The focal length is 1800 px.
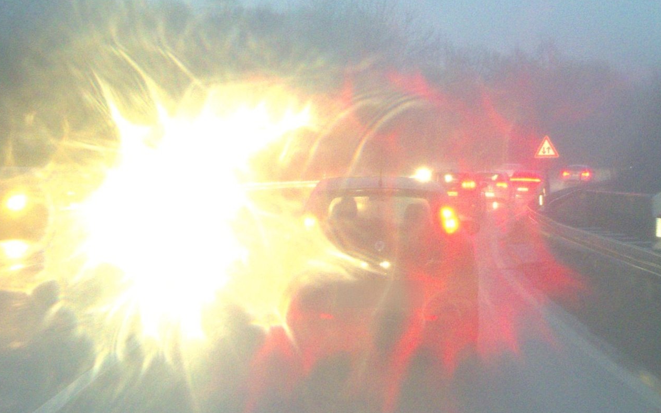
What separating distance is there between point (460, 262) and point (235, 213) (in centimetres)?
3743

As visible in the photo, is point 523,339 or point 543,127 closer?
point 523,339

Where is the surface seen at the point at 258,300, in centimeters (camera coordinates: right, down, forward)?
(-55, 70, 1363)

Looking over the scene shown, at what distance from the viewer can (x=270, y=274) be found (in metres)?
13.7

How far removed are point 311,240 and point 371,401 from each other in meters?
1.30

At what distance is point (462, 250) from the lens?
44.9 ft

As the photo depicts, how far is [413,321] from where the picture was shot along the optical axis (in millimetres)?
13610

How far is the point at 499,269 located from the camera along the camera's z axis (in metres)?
13.7

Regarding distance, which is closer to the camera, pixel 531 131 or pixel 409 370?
pixel 409 370

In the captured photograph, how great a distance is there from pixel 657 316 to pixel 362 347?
15.2ft

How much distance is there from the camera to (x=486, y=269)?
13685 mm

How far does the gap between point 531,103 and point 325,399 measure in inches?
1869

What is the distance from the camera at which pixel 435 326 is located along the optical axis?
13.7 m

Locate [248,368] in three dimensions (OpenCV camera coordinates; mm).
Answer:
(-604, 1187, 13278)

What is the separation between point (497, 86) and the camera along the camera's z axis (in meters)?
60.6

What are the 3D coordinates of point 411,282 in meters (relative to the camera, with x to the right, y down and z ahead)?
(0.61, 0.57, 13.66)

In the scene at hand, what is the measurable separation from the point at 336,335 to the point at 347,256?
61cm

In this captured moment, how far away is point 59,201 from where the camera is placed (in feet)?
126

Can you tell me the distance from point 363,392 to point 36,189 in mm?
25725

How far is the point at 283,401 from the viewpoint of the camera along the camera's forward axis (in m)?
13.7
